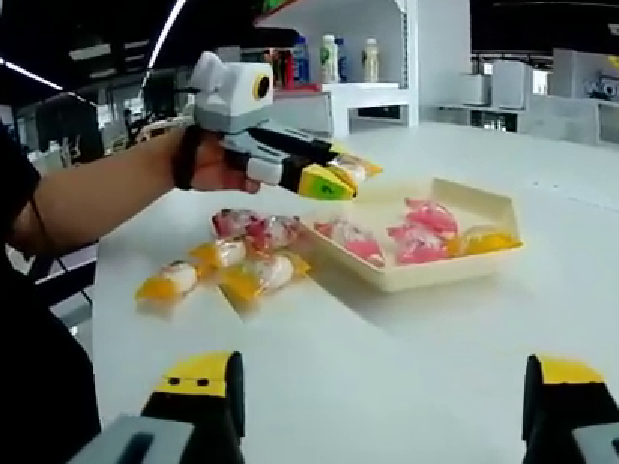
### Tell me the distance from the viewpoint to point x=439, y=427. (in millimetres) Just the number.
125

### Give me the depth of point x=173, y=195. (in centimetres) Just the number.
53.9

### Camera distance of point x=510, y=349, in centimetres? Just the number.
15.6

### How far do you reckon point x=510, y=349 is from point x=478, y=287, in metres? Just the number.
0.069

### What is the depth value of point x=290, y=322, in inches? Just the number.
8.6

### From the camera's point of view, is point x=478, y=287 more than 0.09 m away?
yes

